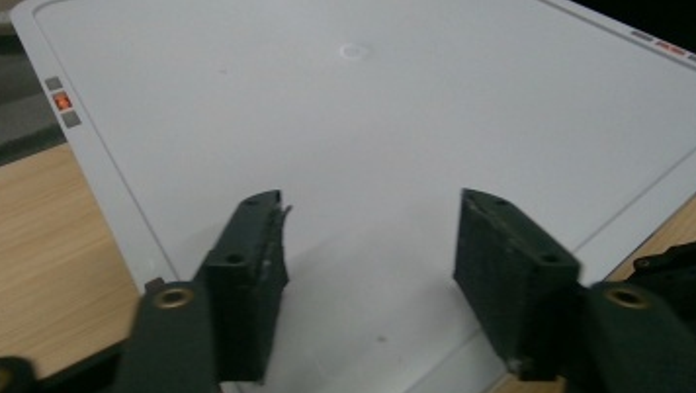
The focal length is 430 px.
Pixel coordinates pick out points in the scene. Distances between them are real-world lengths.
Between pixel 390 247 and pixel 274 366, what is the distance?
0.05 meters

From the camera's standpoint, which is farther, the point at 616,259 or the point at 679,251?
the point at 679,251

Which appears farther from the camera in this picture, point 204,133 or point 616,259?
point 204,133

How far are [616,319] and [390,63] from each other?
0.476 ft

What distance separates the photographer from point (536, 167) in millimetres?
147

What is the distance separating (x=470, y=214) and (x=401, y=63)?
113mm

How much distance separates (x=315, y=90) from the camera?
16.9 cm

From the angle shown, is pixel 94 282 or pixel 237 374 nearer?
pixel 237 374

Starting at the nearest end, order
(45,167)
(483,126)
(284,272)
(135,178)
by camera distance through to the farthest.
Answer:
(284,272) < (135,178) < (483,126) < (45,167)

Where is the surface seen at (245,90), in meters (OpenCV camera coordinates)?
(-0.041, -0.042, 0.166)

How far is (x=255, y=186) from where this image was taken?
0.434 feet

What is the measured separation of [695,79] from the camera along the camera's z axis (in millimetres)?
188

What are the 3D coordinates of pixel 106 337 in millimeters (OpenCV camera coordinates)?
(-155, 91, 263)

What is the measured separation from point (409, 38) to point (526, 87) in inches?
2.27

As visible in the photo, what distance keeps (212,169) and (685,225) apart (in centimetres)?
39.7

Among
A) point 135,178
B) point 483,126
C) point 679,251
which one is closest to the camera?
point 135,178

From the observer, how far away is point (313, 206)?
0.13 meters

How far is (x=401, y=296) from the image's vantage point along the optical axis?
111 millimetres

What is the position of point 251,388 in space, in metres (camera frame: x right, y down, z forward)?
(-0.018, 0.036, 0.078)

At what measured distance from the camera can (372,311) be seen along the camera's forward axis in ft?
0.35

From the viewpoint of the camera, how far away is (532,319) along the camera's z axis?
0.238 ft

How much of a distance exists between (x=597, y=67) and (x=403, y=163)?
11.1cm

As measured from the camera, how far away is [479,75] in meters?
0.18
